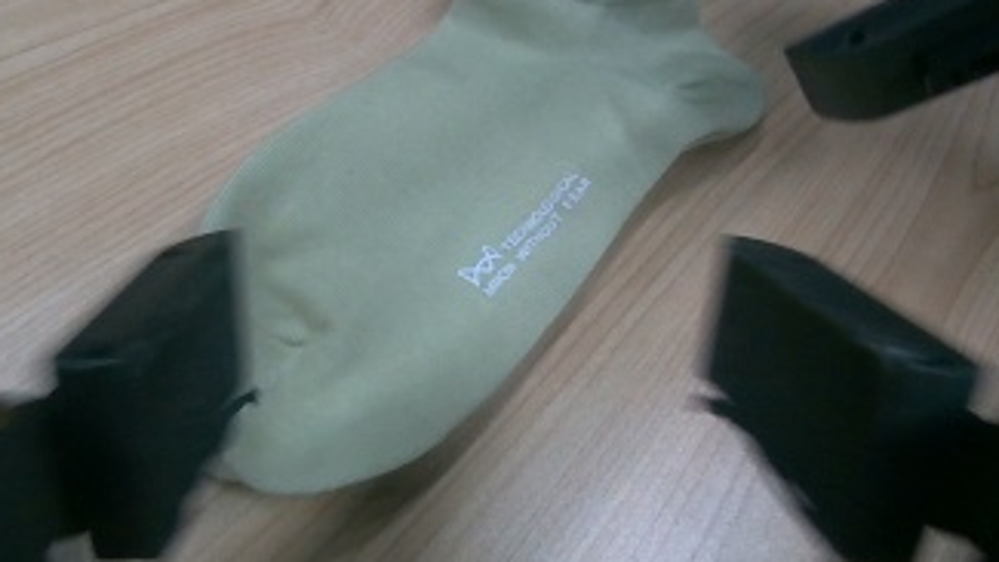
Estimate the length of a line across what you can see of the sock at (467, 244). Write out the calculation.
Actual span ≈ 8.0 cm
Opposite edges: (324, 101), (548, 325)
Apparent span = √((548 − 324)² + (325 − 101)²) = 317 px
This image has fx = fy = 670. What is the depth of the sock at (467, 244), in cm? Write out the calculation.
Depth = focal length × actual span ÷ apparent span = 670 × 8.0 ÷ 317 = 16.9 cm
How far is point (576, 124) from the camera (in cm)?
18.5
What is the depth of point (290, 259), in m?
0.15
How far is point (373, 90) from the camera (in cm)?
18.1
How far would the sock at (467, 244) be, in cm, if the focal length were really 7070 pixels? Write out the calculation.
Depth = focal length × actual span ÷ apparent span = 7070 × 8.0 ÷ 317 = 178.4 cm
